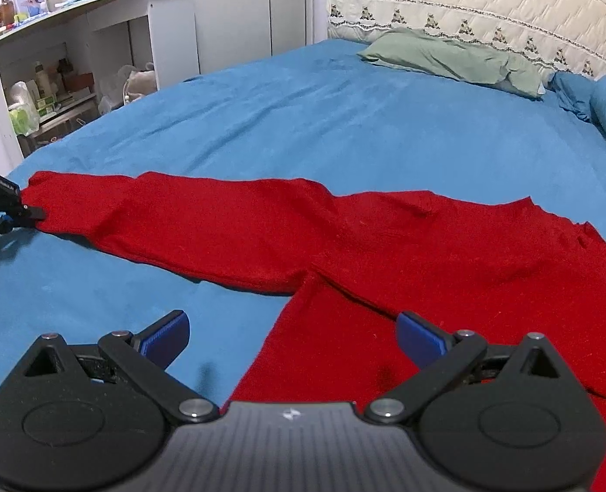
Along the viewing direction, how far away is the spot at <104, 365>?

The z-distance from the camera to the spot at <104, 365> is 77 millimetres.

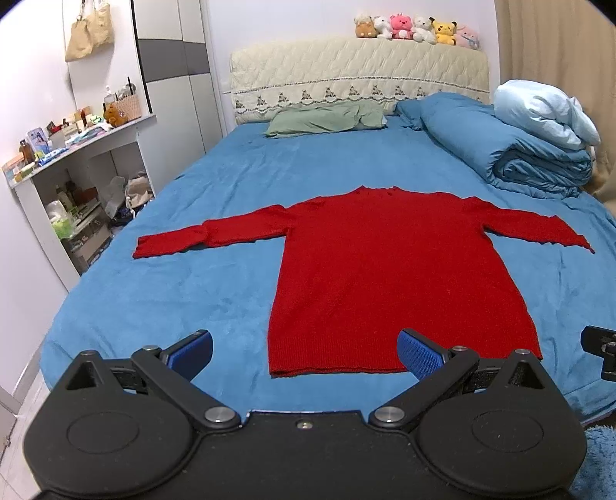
Along the viewing direction, how far away is the spot at <201, 139>?

The z-distance from the camera to the spot at <201, 139> is 1549 millimetres.

